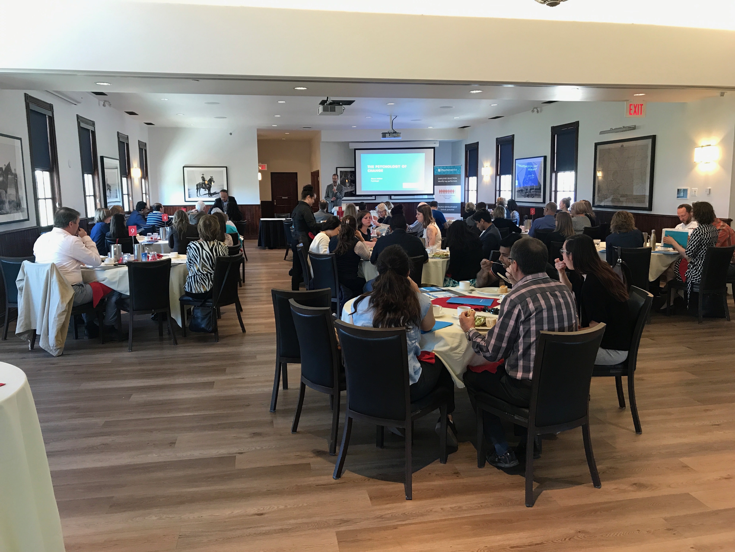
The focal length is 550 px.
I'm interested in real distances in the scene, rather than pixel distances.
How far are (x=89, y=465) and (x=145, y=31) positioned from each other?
13.9 feet

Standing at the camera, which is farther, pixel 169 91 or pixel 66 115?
pixel 66 115

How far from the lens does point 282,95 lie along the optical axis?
283 inches

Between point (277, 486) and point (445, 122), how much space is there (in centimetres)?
1421

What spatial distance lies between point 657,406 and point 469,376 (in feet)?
5.75

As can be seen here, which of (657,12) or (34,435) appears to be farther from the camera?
(657,12)

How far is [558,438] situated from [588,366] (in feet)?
3.14

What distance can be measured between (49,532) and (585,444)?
2449 millimetres

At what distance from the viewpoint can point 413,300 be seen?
293 cm

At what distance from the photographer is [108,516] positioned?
2680 millimetres

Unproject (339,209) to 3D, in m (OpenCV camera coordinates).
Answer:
(-0.60, -1.44, 12.05)

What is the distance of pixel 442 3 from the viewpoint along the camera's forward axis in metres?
5.94

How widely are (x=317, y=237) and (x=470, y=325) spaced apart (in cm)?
381

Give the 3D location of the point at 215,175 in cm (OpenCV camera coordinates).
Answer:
(-440, -291, 1595)

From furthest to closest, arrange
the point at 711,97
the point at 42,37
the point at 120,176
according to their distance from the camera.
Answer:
the point at 120,176, the point at 711,97, the point at 42,37

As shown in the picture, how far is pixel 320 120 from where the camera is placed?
48.6 ft

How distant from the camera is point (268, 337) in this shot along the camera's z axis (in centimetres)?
588

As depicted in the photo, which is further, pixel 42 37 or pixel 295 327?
pixel 42 37

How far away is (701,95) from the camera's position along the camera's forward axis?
782 centimetres

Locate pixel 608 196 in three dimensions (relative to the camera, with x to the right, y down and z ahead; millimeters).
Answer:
(4590, -1518, 10516)

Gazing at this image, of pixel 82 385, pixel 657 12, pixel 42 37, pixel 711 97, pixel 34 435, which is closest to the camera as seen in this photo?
pixel 34 435

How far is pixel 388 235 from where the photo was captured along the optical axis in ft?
19.2

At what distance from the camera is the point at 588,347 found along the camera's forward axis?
265cm
